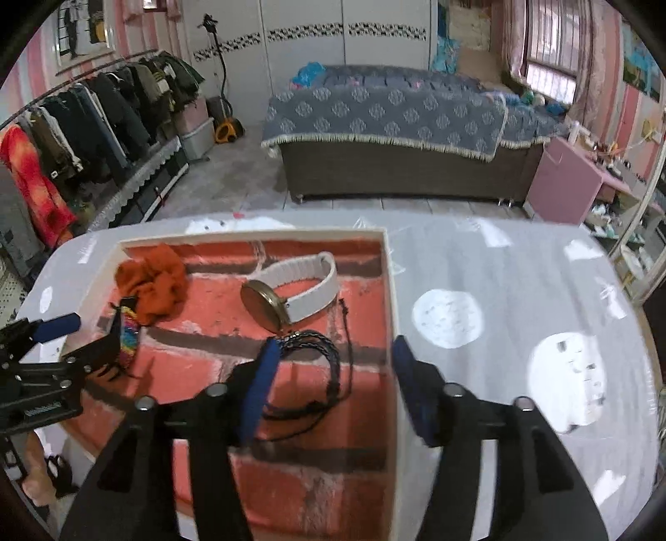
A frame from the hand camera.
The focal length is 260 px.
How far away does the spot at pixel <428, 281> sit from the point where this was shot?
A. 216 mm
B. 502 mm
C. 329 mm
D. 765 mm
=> A
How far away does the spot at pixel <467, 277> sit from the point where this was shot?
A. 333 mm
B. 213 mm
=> B
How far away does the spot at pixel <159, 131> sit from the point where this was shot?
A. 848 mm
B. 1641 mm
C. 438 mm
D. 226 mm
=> B
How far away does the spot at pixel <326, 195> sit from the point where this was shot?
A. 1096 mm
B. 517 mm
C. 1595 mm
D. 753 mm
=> C
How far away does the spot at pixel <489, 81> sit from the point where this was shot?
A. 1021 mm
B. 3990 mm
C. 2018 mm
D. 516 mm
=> C
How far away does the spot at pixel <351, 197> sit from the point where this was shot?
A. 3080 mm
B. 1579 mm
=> B
